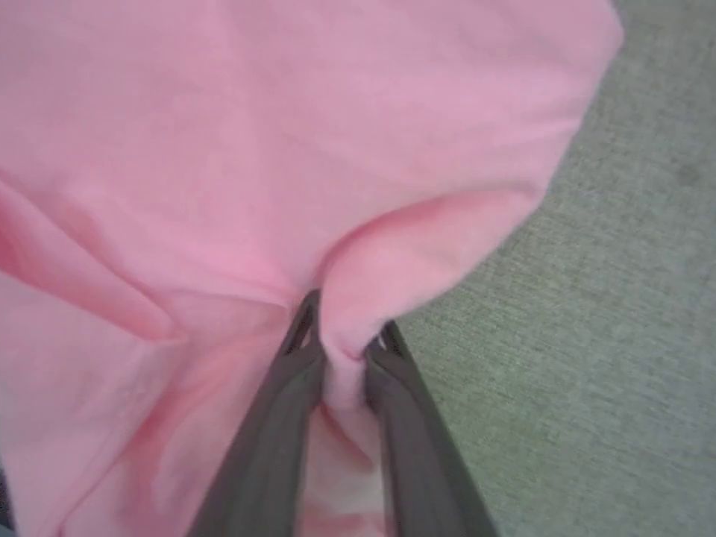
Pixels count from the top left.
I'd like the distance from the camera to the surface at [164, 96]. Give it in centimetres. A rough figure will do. Somewhere near 10 centimetres.
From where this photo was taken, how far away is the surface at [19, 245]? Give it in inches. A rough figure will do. The depth is 4 inches.
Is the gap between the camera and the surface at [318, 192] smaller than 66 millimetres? No
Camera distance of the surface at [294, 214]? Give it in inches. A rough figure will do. Roughly 4 inches from the viewpoint.
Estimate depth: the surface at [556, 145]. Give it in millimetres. It's 96 millimetres away.
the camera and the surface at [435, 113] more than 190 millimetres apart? No
